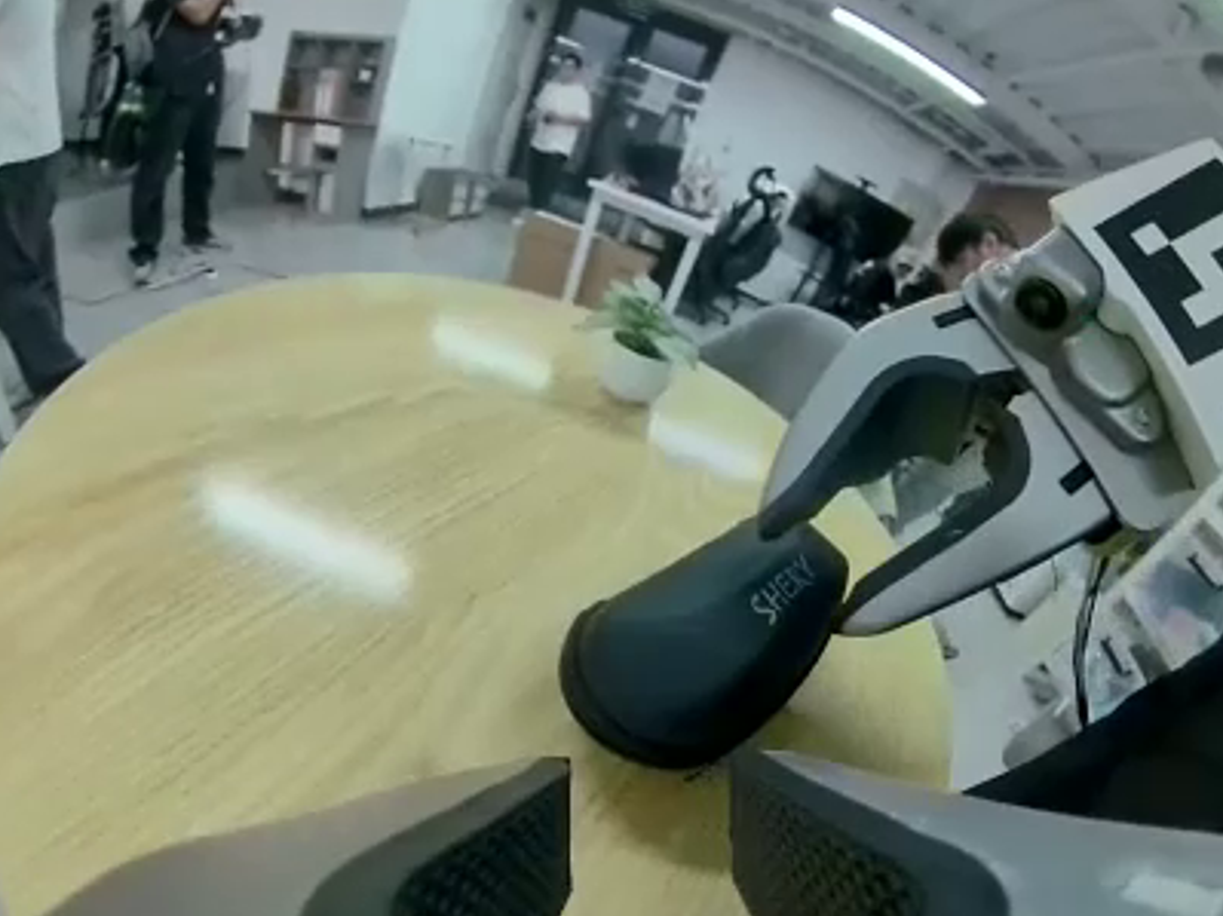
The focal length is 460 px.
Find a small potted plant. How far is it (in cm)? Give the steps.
Location: (642, 347)
Endpoints: (597, 379), (667, 310)
Span in pixels = sqrt((667 - 597)^2 + (379 - 310)^2) = 98 px
True span: about 7.5 cm
Distance = focal length * true span / span in pixels = 460 * 7.5 / 98 = 35.2 cm
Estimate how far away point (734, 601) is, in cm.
16.3
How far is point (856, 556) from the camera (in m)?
0.34
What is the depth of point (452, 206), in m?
3.50
